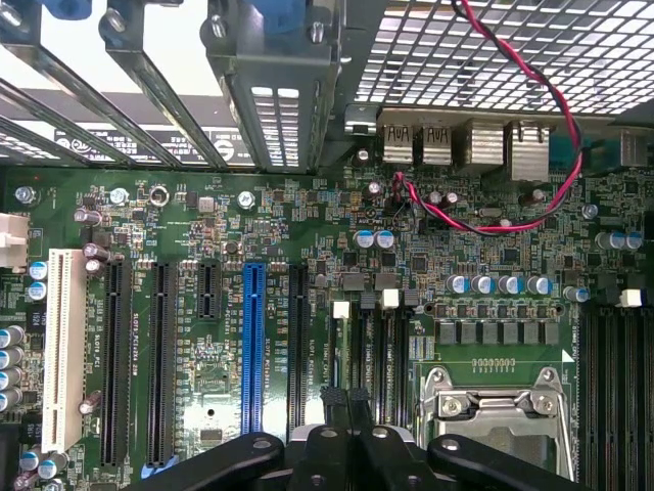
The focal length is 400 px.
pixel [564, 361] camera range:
200 mm
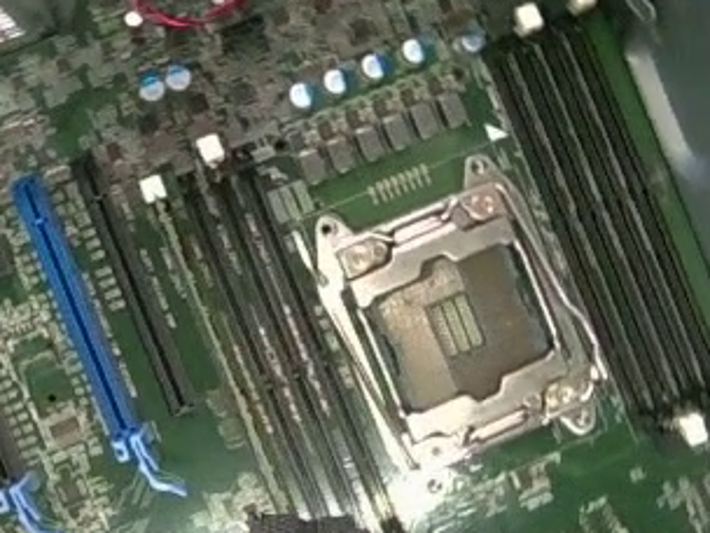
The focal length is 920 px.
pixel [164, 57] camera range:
305 mm
